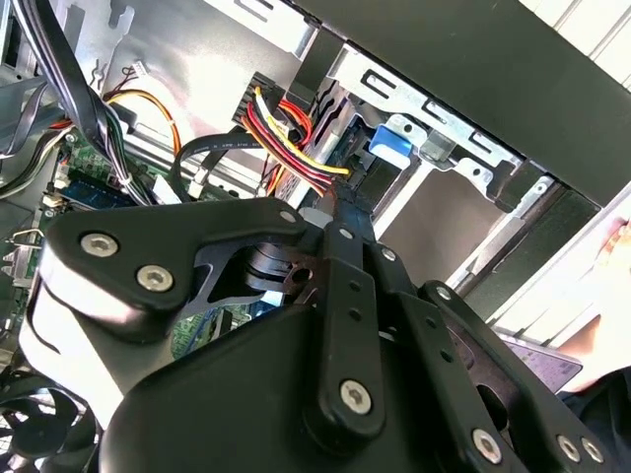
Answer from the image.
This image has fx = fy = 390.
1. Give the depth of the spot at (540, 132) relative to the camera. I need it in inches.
5.4
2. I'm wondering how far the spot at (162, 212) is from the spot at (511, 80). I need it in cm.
11.7
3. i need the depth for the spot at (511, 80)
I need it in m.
0.129
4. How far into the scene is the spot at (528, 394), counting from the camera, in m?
0.089
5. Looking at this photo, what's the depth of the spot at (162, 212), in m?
0.089
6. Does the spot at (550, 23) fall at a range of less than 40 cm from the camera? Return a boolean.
true
